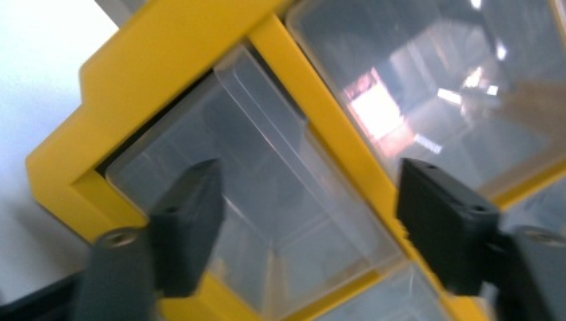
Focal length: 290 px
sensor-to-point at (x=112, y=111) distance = 9.8 cm
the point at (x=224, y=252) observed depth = 11.9 cm
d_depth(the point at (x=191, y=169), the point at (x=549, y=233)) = 3.0 cm
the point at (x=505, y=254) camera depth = 6.2 cm
